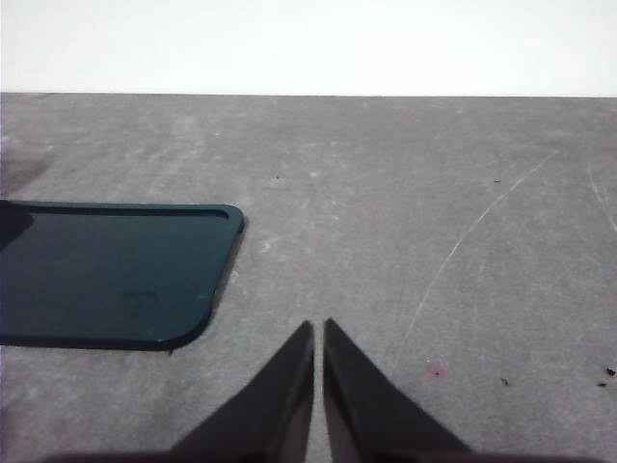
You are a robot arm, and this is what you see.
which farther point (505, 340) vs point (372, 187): Point (372, 187)
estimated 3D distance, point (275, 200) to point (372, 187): 0.098m
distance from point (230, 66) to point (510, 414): 0.612m
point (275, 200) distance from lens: 0.416m
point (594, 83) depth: 0.644m
